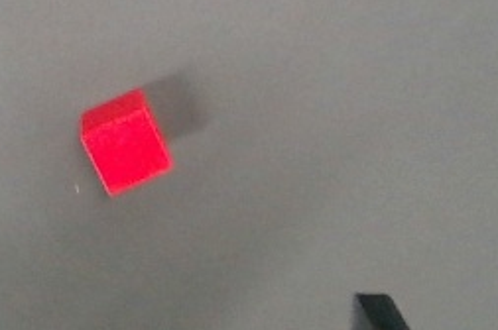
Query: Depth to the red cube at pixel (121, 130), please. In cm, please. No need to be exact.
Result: 38
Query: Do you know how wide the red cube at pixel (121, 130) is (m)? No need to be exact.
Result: 0.04
